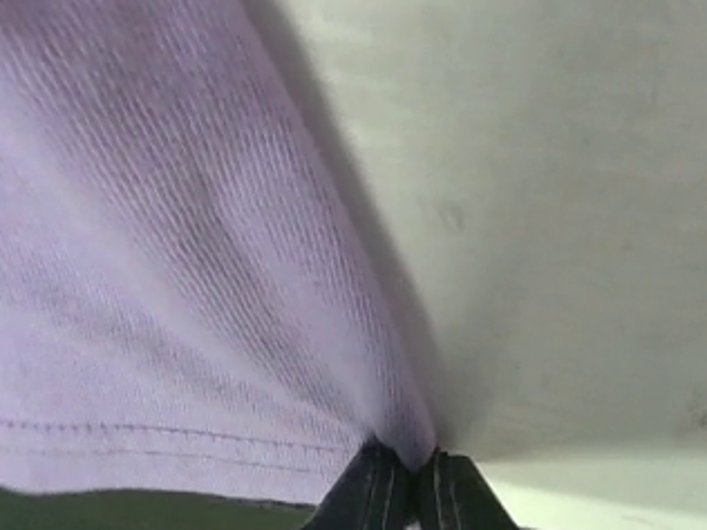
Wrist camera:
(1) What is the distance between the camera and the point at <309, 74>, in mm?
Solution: about 89 mm
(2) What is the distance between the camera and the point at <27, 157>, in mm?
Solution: about 101 mm
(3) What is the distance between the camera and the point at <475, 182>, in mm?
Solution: about 97 mm
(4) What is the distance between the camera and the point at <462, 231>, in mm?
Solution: about 104 mm
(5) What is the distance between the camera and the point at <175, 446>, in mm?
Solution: about 150 mm
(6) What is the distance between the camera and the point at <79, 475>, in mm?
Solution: about 158 mm
